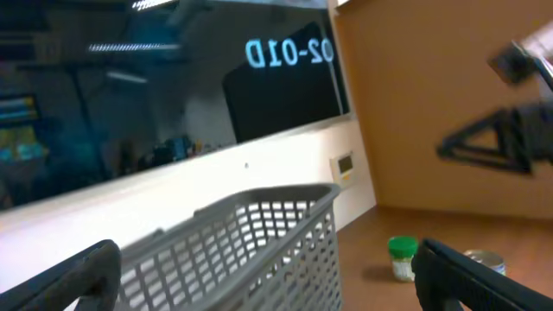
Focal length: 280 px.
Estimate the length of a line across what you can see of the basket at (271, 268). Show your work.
Real size ≈ 37.9 cm
Edge pixels: (127, 247), (337, 247)
Size in the image = 337 − 127 = 210 px
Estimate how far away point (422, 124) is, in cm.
93.6
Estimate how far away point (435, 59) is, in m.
0.860
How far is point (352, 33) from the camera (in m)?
1.035
